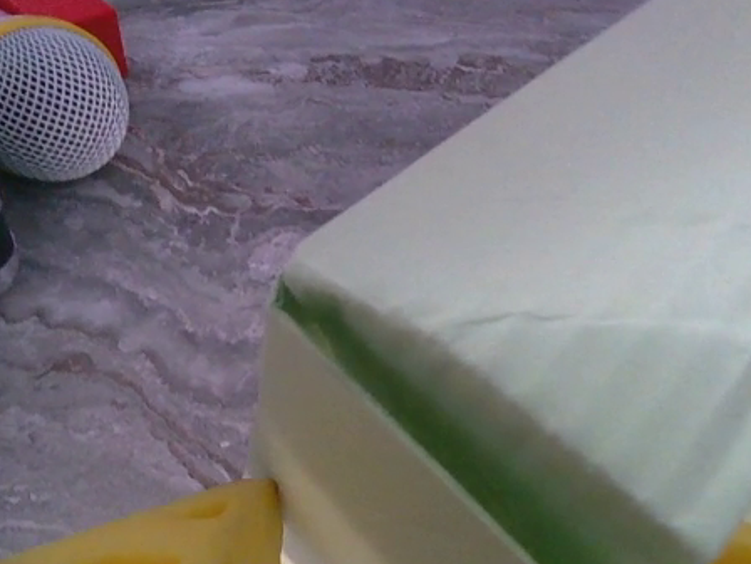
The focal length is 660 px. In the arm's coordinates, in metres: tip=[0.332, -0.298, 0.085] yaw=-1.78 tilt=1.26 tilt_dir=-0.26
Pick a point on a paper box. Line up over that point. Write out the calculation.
Paper box: at (597, 281)
Where the gripper would land: (413, 512)
Offset right in the image: about 0.009 m
Offset up in the image: about -0.001 m
Image right, in the arm's axes = (cos(yaw), sin(yaw)) = (cos(-1.78), sin(-1.78)) = (-0.208, -0.978)
Image up, in the arm's axes = (-sin(yaw), cos(yaw)) = (0.978, -0.208)
Move = offset right * image right + offset up * image up = 0.009 * (-0.208, -0.978) + (-0.001) * (0.978, -0.208) = (-0.003, -0.009) m
Goal = tip + move = (0.332, -0.298) + (-0.003, -0.009) = (0.329, -0.307) m
Length of the move = sqrt((-0.003)^2 + (-0.009)^2) = 0.009 m
Lined up before moving (within 0.02 m)? 0.009 < 0.02, so yes
